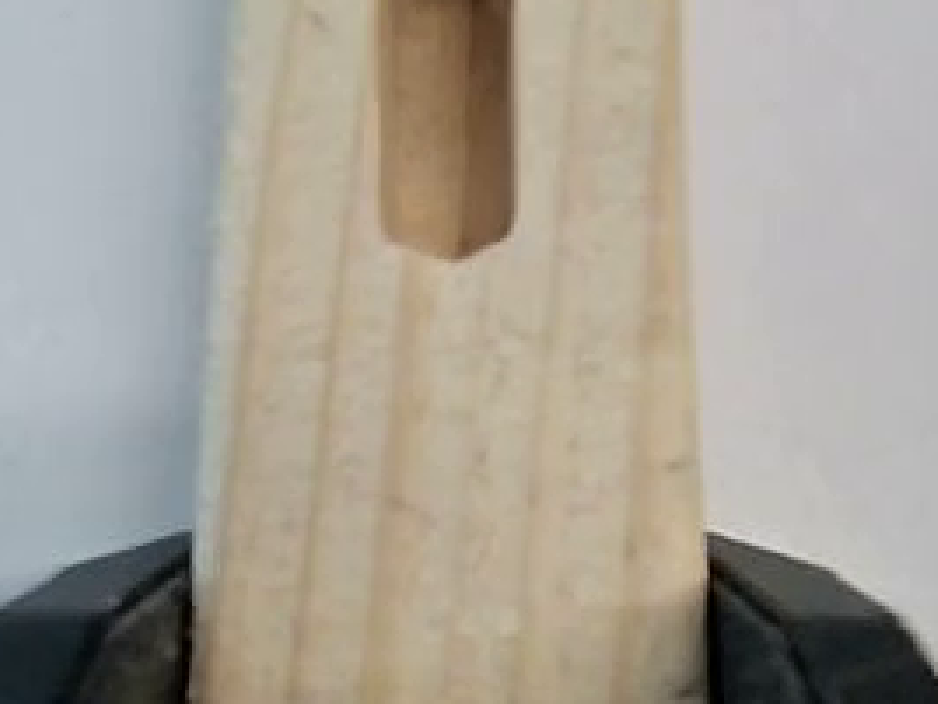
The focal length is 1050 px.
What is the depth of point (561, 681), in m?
0.08
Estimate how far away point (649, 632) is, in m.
0.08
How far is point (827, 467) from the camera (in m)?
0.11
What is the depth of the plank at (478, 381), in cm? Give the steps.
True size ≈ 3.8 cm
Edge pixels: (208, 381), (691, 381)
Size in the image = 691 − 208 = 483 px
Distance from the camera = focal length × true size / size in the image = 1050 × 3.8 / 483 = 8.3 cm
